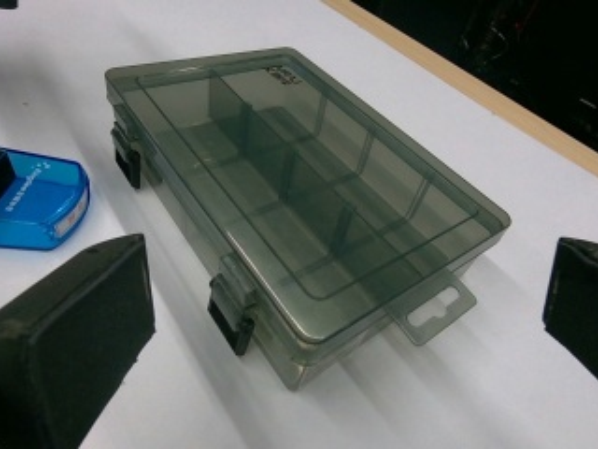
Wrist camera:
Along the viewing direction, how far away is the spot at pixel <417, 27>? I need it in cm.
185
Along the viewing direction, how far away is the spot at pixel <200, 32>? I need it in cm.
40
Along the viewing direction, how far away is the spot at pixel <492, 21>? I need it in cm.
168
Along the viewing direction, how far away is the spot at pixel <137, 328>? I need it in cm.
8
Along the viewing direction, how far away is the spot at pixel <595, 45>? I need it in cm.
147
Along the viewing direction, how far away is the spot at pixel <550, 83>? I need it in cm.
165
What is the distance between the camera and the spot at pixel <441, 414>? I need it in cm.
17
